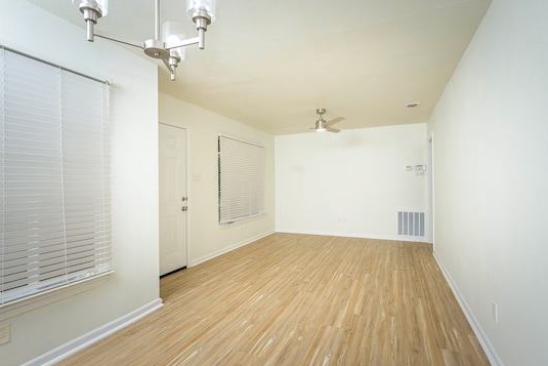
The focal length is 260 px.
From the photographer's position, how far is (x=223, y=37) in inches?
91.6

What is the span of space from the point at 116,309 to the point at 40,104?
70.4 inches

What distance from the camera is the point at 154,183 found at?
278 cm

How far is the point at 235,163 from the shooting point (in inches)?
210

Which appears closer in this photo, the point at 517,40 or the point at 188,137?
the point at 517,40

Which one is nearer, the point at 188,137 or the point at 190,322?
the point at 190,322

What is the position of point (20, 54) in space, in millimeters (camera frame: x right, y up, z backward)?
(-1735, 873, -1888)

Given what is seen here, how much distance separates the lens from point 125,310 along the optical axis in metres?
2.45

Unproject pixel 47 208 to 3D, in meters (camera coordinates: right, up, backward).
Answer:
(-1.65, -0.19, -1.95)

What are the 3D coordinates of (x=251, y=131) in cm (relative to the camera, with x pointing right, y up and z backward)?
(-50, 114, -598)

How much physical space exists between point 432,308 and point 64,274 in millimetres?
3357

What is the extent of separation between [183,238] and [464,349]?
364 cm

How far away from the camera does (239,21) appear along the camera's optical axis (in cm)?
211

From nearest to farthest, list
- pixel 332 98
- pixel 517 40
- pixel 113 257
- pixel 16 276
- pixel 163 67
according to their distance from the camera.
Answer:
pixel 517 40
pixel 16 276
pixel 113 257
pixel 163 67
pixel 332 98

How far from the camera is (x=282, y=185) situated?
700cm

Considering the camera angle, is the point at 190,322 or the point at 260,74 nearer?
the point at 190,322

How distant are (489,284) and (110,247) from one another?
3.11 metres

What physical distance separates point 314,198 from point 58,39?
5.44m

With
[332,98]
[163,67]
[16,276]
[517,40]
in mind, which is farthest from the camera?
[332,98]

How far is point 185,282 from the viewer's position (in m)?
3.46

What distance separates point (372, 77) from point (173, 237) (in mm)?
3481

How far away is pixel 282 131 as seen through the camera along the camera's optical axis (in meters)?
6.45

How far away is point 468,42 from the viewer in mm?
2359
